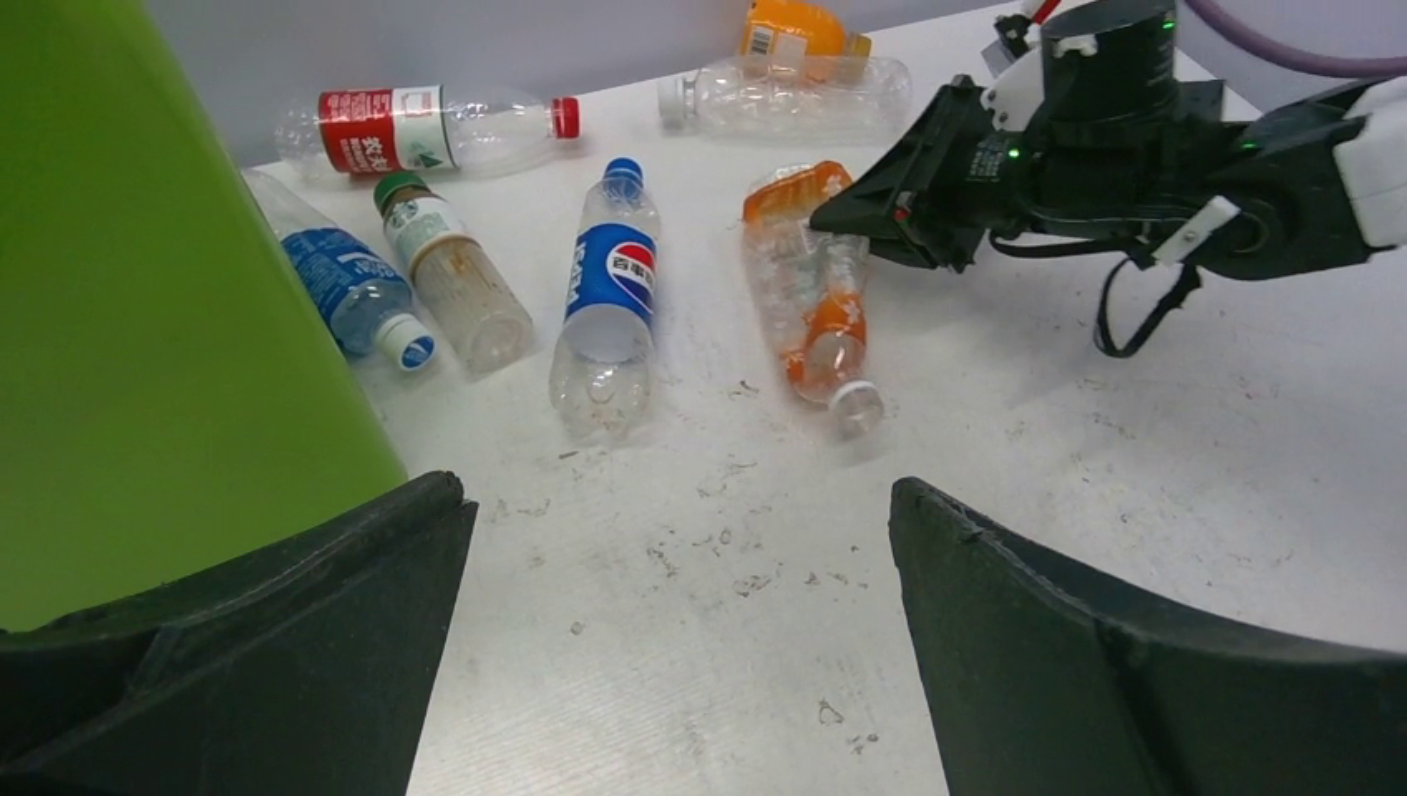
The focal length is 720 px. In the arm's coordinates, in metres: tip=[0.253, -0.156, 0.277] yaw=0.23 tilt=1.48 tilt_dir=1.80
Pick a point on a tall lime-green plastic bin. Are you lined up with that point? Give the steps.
Tall lime-green plastic bin: at (193, 440)
Spot straight below the gripper: (667, 728)
Error right in the picture ≈ -0.193 m
Error up in the picture ≈ 0.075 m
Picture right, in the arm's axes = (cos(yaw), sin(yaw)) = (cos(0.23), sin(0.23)) = (0.974, 0.228)
Picture up, in the arm's axes = (-sin(yaw), cos(yaw)) = (-0.228, 0.974)
Move = error right · picture right + error up · picture up = -0.193 · (0.974, 0.228) + 0.075 · (-0.228, 0.974) = (-0.205, 0.029) m
Target = tip + move = (0.253, -0.156) + (-0.205, 0.029) = (0.048, -0.127) m
Distance to move = √((-0.205)² + 0.029²) = 0.207 m
Lined up (within 0.02 m)? 0.207 ≥ 0.02, so no
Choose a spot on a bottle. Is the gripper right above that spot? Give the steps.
Bottle: at (462, 286)
Spot straight below the gripper: (667, 728)
Error right in the picture ≈ -0.143 m
Error up in the picture ≈ 0.251 m
Picture right, in the arm's axes = (cos(yaw), sin(yaw)) = (cos(0.23), sin(0.23)) = (0.974, 0.228)
Picture up, in the arm's axes = (-sin(yaw), cos(yaw)) = (-0.228, 0.974)
Move = error right · picture right + error up · picture up = -0.143 · (0.974, 0.228) + 0.251 · (-0.228, 0.974) = (-0.197, 0.212) m
Target = tip + move = (0.253, -0.156) + (-0.197, 0.212) = (0.056, 0.056) m
Distance to move = √((-0.197)² + 0.212²) = 0.289 m
Lined up (within 0.02 m)? 0.289 ≥ 0.02, so no
